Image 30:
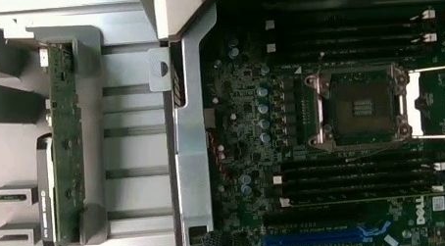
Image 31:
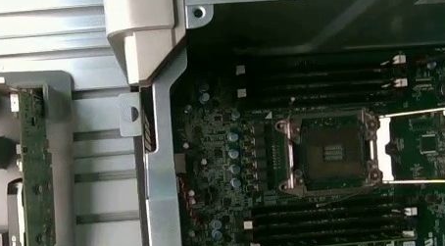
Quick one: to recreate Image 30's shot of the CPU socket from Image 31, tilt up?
no

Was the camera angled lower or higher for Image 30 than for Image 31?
lower

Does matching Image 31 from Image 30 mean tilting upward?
yes

